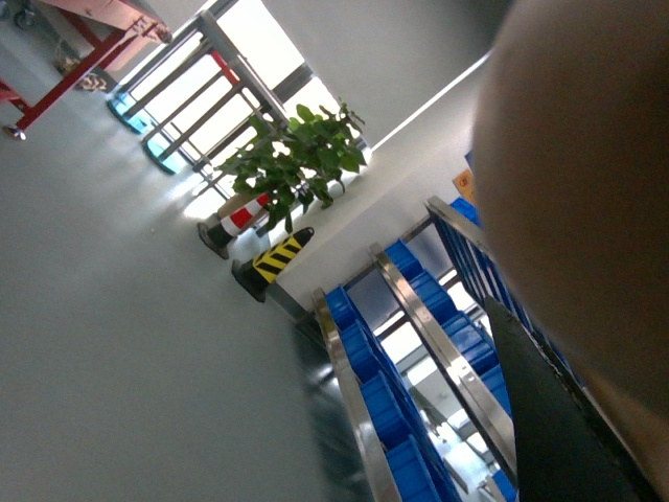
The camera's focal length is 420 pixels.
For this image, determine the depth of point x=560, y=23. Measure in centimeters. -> about 6.6cm
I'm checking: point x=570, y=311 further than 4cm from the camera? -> yes
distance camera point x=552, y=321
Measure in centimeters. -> about 8.2cm
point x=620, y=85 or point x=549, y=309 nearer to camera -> point x=620, y=85
